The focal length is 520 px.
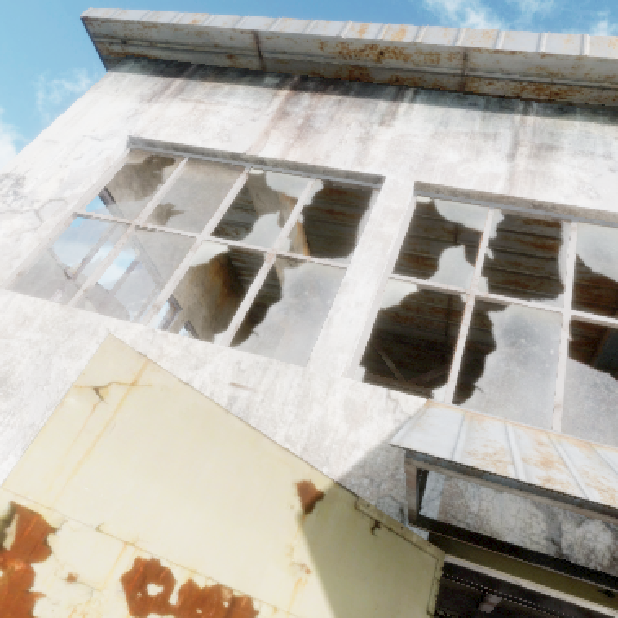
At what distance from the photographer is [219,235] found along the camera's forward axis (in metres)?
12.2

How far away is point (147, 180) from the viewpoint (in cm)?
949

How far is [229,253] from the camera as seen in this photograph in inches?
501

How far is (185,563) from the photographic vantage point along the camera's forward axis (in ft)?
8.47

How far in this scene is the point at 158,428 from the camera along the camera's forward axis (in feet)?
8.44

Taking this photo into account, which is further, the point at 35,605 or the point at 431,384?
the point at 431,384

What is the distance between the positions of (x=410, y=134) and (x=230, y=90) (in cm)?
291

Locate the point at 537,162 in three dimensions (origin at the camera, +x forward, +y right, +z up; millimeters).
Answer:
(5852, 2751, 1773)

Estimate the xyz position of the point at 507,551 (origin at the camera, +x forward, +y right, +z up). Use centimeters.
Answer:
(371, 140, -168)

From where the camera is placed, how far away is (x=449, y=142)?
20.6ft

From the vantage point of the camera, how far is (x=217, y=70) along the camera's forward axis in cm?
802

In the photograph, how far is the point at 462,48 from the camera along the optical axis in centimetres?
640

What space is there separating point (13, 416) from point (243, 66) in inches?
226

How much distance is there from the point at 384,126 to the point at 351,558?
5.23 m

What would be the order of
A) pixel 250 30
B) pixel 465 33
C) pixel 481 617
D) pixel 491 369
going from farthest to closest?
pixel 491 369 > pixel 250 30 > pixel 465 33 > pixel 481 617

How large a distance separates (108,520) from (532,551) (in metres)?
2.83

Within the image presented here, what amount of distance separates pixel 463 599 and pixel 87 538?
4.84 m

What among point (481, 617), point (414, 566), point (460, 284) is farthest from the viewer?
point (460, 284)

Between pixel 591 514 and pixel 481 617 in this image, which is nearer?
pixel 591 514

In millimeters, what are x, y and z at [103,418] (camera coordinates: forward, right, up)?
(2421, -860, -447)

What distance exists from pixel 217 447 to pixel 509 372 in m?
11.5

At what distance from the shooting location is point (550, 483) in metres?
2.51

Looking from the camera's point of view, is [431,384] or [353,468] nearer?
[353,468]
